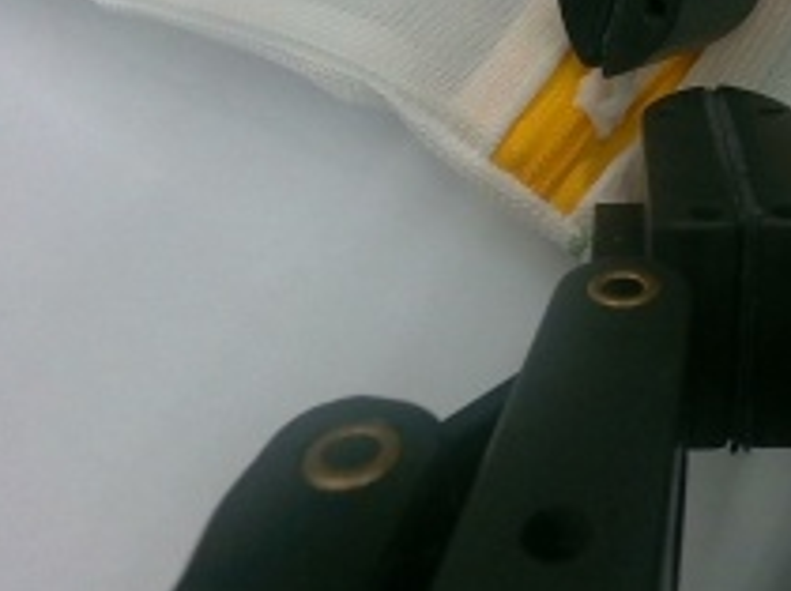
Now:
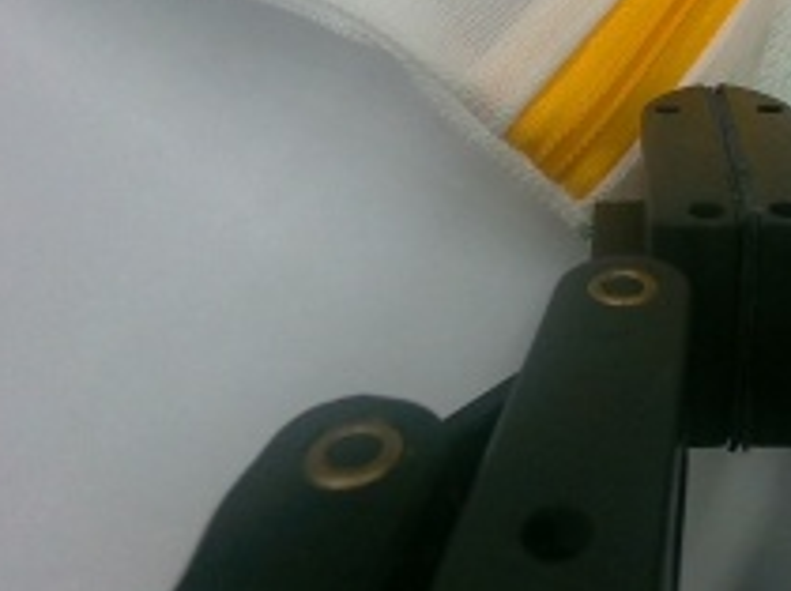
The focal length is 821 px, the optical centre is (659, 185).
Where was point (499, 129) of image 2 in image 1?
[486, 150]
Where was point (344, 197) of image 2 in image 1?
[344, 225]
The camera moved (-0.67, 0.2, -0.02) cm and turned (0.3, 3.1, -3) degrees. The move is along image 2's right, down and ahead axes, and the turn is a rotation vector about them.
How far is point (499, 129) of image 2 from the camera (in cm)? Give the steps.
Match in image 1: (486, 150)
Lens distortion: small
With the camera's turn undone = (486, 150) rotated by (-0.3, -3.1, 3) degrees = (441, 144)
Parallax in x = 441 - 499 = -58 px
Pixels from centre = 441 - 659 = -218 px
Depth = (focal length × move right - pixels from centre × move ahead) / parallax = (821 × (-0.67) - (-218) × (-0.02)) / (-58) = (-550.07 - 4.36) / (-58) = -554.43 / (-58) = 9.6 cm
